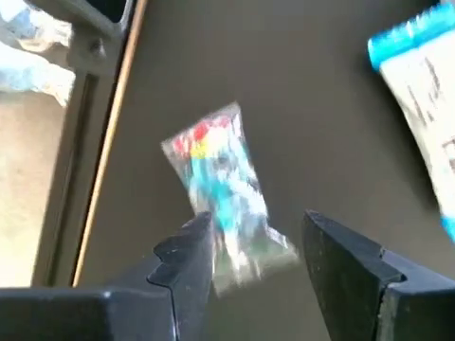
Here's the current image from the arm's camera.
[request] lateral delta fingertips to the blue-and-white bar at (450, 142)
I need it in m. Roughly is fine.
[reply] 0.08 m right
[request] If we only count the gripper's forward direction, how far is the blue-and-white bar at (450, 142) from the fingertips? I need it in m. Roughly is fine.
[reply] roughly 0.03 m
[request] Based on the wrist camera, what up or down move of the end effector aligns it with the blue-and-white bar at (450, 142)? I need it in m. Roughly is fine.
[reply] 0.02 m up
